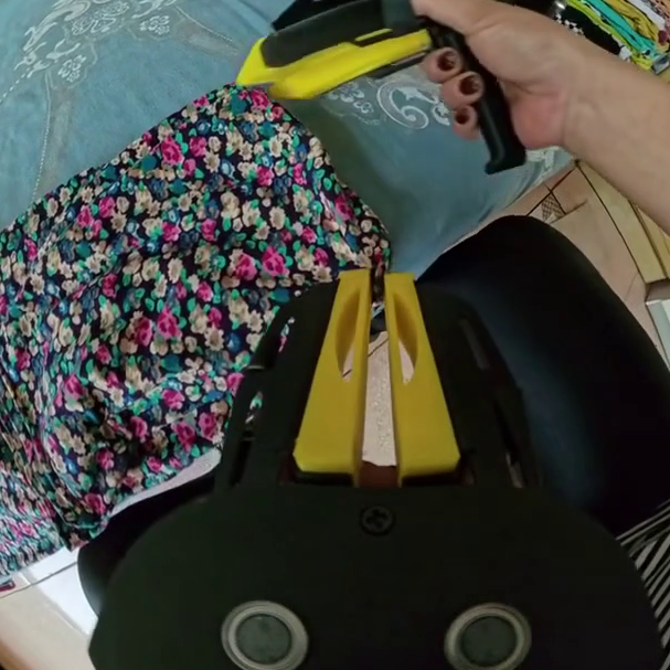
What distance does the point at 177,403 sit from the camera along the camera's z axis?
24.9 cm

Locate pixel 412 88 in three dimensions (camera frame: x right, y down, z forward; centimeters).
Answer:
(9.5, -32.5, 31.8)

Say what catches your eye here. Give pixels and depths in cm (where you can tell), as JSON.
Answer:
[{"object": "bed", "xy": [64, 44]}, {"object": "floral pants", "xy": [108, 298], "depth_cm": 22.2}]

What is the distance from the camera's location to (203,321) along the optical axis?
0.239 meters

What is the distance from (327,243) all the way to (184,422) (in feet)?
0.658

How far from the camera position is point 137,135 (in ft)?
0.863

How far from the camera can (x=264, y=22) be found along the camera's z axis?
29.6 cm

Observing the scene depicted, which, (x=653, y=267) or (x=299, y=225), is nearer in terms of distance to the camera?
(x=299, y=225)

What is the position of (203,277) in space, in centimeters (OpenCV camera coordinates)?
(-10.7, -4.3, 23.8)

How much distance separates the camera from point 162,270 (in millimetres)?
232

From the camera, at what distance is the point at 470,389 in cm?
7.6

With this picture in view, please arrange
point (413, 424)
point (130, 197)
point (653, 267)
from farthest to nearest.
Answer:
point (653, 267) > point (130, 197) > point (413, 424)

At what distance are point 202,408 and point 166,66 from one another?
0.411 metres

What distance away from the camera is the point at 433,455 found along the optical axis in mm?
66

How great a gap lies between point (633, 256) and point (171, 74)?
2.417m

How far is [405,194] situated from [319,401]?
0.287 metres

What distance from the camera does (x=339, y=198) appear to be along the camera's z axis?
0.255 meters

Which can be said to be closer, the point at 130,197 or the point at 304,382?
the point at 304,382
